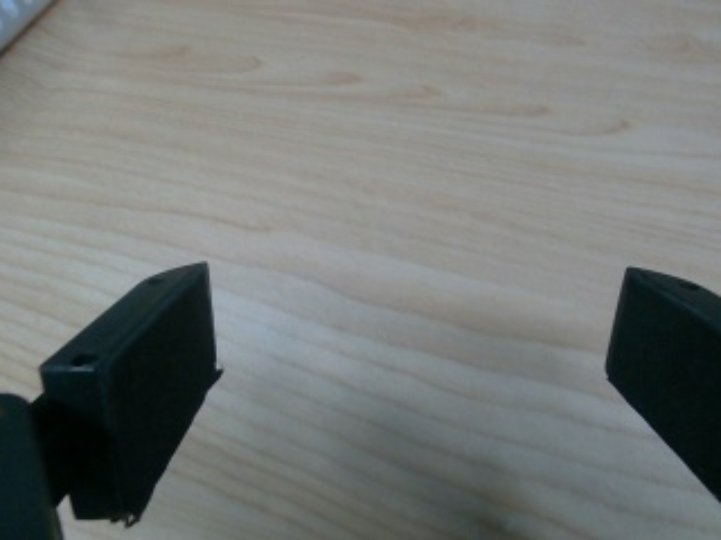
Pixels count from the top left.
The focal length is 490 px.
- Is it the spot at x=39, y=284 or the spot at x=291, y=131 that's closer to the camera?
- The spot at x=39, y=284.
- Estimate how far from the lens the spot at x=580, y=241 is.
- 16.8 cm.
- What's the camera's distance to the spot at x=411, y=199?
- 18.2 cm.
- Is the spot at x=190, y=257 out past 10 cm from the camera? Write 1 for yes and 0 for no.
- 1
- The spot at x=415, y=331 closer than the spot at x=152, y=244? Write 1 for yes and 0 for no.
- 1
